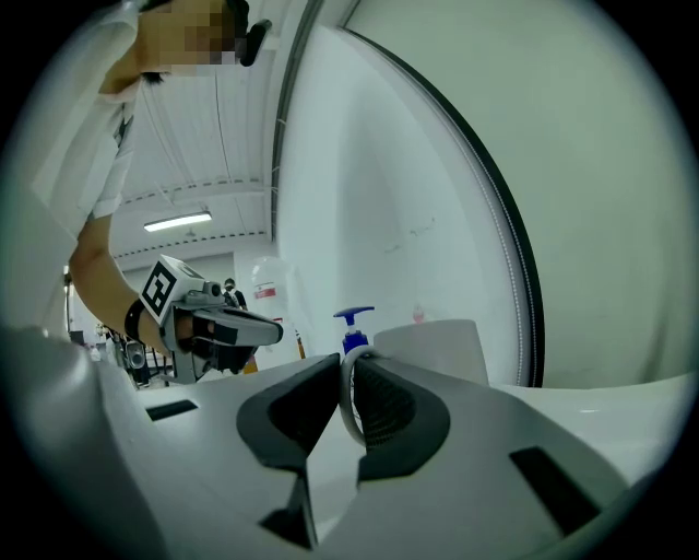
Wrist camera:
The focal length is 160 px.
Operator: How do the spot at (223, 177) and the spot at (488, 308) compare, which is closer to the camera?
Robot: spot at (488, 308)
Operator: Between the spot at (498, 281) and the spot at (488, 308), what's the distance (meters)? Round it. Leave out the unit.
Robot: 0.03
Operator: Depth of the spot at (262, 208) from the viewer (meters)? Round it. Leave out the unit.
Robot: 2.82
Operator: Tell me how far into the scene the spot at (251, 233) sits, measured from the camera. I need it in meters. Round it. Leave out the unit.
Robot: 3.61
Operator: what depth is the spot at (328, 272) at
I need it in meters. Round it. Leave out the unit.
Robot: 0.58
